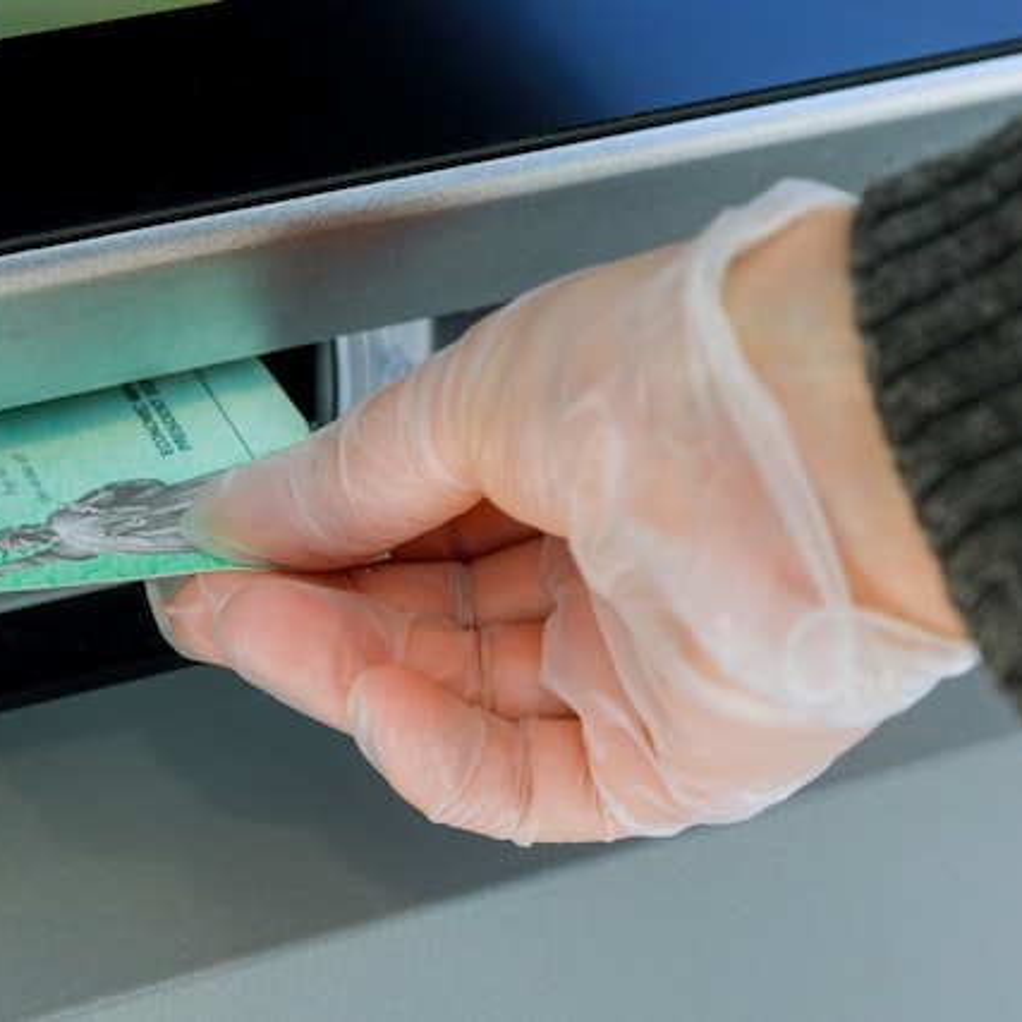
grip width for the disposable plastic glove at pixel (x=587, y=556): 10.7 cm
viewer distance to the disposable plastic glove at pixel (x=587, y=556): 52.0 cm
